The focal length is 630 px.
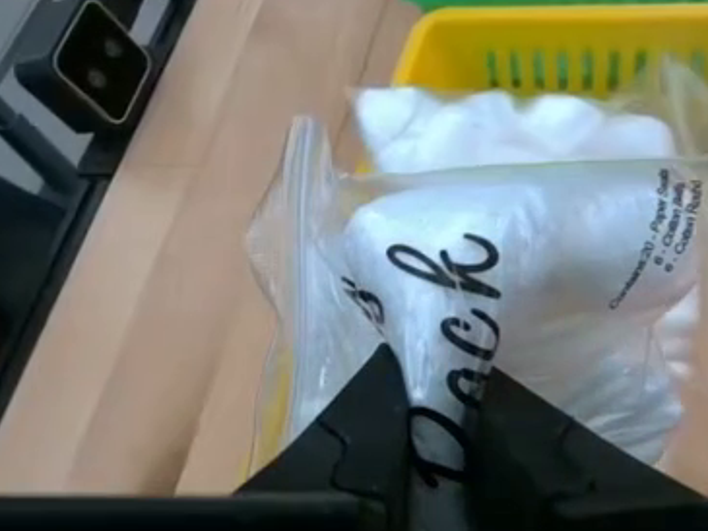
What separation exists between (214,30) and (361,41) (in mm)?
84

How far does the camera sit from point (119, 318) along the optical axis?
0.252m

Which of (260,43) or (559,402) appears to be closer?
(559,402)

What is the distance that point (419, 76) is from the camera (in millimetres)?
187

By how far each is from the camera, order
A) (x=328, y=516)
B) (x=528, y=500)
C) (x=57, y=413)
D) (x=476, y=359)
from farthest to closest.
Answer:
1. (x=57, y=413)
2. (x=476, y=359)
3. (x=528, y=500)
4. (x=328, y=516)

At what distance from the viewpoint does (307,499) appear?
0.119 feet

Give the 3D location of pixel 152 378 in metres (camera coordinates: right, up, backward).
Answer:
(-0.074, -0.042, -0.234)

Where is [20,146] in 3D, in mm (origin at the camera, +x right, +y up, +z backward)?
(-429, 154, -811)

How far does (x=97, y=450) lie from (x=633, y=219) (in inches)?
7.82

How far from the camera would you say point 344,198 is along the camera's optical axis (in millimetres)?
127

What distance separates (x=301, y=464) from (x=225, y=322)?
0.173 m

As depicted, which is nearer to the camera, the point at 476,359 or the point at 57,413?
the point at 476,359

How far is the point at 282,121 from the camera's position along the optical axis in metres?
0.268

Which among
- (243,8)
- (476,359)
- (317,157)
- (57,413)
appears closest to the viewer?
(476,359)

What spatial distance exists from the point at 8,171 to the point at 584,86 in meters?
0.861

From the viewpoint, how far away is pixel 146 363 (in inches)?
9.38

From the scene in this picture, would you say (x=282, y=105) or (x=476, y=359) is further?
(x=282, y=105)

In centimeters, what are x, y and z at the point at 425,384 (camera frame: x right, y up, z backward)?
(1.1, -1.7, -9.3)

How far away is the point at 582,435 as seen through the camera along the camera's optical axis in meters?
0.073

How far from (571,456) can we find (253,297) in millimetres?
178

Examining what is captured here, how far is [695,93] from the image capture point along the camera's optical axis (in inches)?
5.95

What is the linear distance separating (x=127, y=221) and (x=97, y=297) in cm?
3.5

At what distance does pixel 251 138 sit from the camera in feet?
0.887
